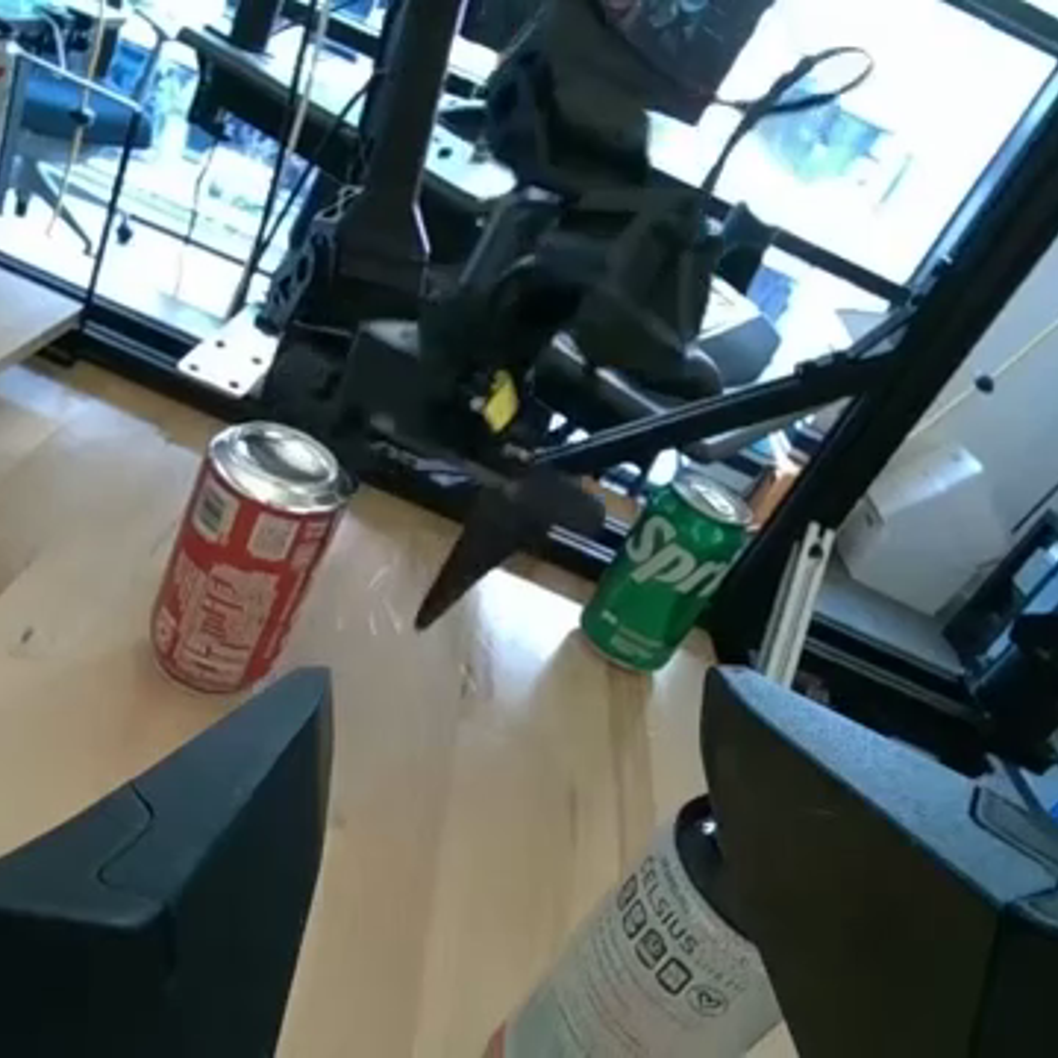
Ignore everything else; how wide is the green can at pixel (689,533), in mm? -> The green can at pixel (689,533) is roughly 61 millimetres across.
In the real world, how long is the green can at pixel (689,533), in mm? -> Physically, the green can at pixel (689,533) is about 128 millimetres in length.
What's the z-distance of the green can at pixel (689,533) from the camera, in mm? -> The camera's distance to the green can at pixel (689,533) comes out to 569 millimetres.
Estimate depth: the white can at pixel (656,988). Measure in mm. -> In camera coordinates, the white can at pixel (656,988) has a depth of 256 millimetres.
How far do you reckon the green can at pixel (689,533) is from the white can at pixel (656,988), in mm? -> As the crow flies, the green can at pixel (689,533) to the white can at pixel (656,988) is 350 millimetres.
